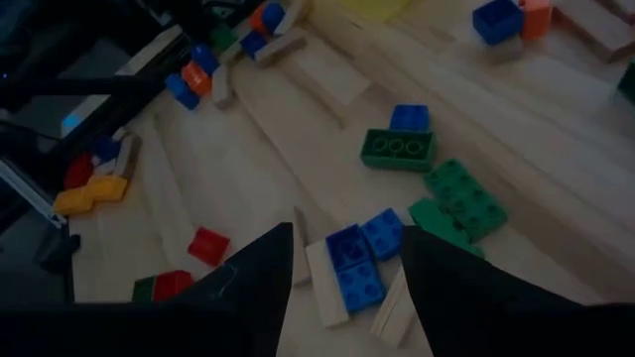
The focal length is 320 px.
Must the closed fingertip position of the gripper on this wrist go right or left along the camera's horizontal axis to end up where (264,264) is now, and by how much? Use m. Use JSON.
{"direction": "left", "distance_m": 0.024}

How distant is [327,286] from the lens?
0.275m

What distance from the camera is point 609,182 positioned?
0.780 feet

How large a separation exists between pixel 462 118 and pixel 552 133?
7.3 centimetres

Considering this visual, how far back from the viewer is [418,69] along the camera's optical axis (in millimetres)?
354

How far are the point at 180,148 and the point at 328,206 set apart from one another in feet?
0.873

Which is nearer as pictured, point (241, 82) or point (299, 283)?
point (299, 283)

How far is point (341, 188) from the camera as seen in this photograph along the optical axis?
0.329 metres

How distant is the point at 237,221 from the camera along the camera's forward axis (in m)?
0.365

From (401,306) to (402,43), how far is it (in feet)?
0.967

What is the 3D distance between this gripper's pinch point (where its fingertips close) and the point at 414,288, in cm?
2.6

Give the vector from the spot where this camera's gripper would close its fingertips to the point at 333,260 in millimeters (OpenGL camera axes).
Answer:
(0, -49, -167)

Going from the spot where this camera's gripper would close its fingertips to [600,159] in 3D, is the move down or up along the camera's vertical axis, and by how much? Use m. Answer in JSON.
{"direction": "up", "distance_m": 0.035}

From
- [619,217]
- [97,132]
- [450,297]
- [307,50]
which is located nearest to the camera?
[450,297]

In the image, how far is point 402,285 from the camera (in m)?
0.251

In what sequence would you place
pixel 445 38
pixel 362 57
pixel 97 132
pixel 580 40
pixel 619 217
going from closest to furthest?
pixel 619 217 → pixel 580 40 → pixel 445 38 → pixel 362 57 → pixel 97 132

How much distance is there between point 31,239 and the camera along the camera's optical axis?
523 mm

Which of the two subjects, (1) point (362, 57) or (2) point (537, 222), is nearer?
(2) point (537, 222)

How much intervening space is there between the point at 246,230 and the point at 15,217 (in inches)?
19.83

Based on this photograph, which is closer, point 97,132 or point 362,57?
point 362,57

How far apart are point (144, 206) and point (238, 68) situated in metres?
0.243

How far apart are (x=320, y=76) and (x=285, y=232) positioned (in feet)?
1.145

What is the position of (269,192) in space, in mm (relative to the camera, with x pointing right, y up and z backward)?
(-58, -14, -364)

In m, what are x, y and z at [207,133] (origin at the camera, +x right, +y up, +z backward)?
(-0.160, 0.067, -0.456)

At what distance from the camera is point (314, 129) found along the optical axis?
37.8 cm

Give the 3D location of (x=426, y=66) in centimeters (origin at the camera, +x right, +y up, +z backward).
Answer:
(11.5, 12.4, -35.2)

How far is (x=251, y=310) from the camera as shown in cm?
6.2
